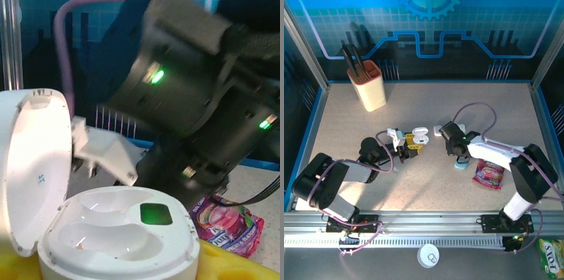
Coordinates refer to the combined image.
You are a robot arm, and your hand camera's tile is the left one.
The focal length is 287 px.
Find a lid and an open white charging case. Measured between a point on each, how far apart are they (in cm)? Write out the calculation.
Lid: at (13, 170), depth: about 7.4 cm
Open white charging case: at (116, 244), depth: about 6.5 cm
Difference across the image: about 3.1 cm
Depth difference = 7.4 - 6.5 = 0.9 cm
Total distance = sqrt(difference across the image^2 + depth difference^2) = sqrt(3.1^2 + 0.9^2) = 3.2 cm
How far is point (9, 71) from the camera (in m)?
0.796
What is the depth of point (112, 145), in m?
0.227
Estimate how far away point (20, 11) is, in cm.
75.3
